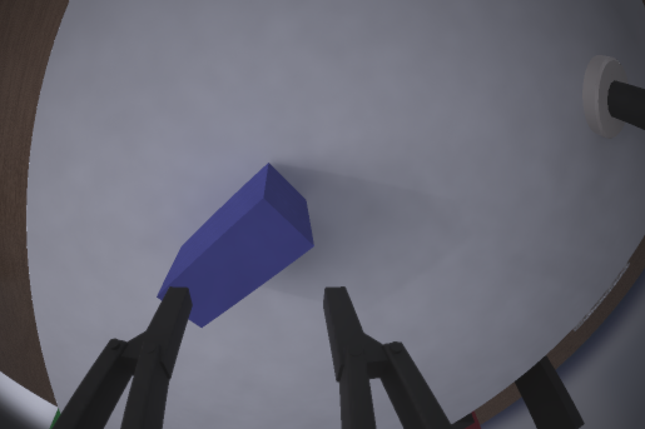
Q: In the approach direction, what's the distance between the fingertips and the block at (242, 245) in metres?
A: about 0.045 meters
Q: What move in the gripper's own frame would carry the fingertips to pixel (216, 320) in metres?
A: left 0.056 meters, then down 0.134 meters, then forward 0.113 meters
Q: How far left/right, up/down and in/out from the fingertips is pixel (314, 305) in metres?
A: right 0.045 meters, then down 0.111 meters, then forward 0.111 meters
